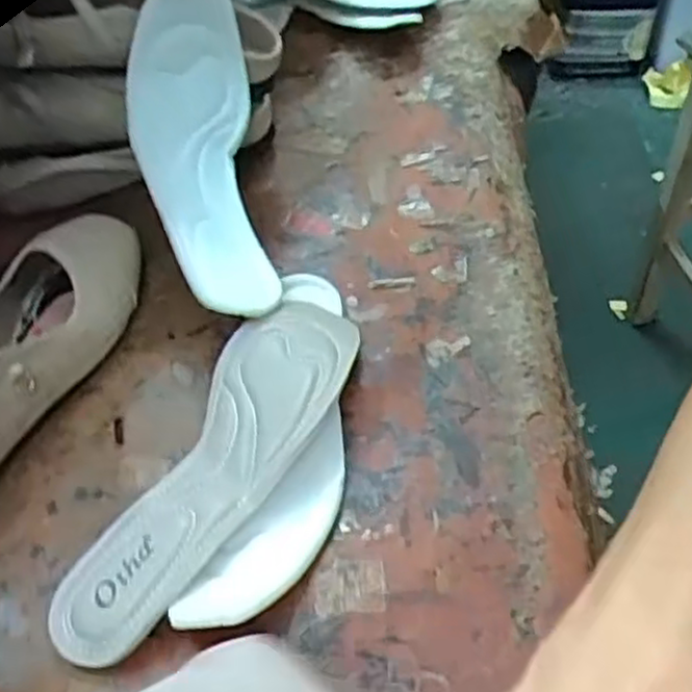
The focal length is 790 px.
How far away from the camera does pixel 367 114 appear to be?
679mm

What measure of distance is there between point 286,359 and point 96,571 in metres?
0.150

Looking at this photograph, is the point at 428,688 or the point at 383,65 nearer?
the point at 428,688

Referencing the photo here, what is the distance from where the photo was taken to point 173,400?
0.469m

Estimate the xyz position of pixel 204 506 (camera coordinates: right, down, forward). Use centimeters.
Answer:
(-7.0, 8.0, 39.2)

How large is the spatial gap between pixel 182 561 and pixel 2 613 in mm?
92

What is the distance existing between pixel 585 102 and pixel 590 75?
9.3 centimetres

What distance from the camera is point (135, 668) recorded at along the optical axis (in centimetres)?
35.0

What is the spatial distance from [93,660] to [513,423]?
241mm

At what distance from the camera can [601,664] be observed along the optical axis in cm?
22.5

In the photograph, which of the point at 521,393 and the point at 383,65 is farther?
the point at 383,65

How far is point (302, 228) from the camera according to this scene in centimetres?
57.7

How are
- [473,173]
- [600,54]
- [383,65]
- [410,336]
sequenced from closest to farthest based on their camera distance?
[410,336] → [473,173] → [383,65] → [600,54]

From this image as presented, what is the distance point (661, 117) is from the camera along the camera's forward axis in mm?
1844

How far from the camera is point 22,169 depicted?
1.926 ft

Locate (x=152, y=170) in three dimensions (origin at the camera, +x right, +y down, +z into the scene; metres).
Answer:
(-0.124, -0.112, 0.517)

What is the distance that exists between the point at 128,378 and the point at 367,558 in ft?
0.632

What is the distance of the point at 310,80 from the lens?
722 mm

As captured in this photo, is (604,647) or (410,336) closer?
(604,647)

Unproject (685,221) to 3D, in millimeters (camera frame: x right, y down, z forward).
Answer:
(550, -202, 1280)

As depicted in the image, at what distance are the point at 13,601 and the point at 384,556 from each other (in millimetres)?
182

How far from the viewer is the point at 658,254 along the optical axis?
1.353 metres

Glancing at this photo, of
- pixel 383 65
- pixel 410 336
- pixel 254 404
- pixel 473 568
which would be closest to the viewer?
pixel 473 568
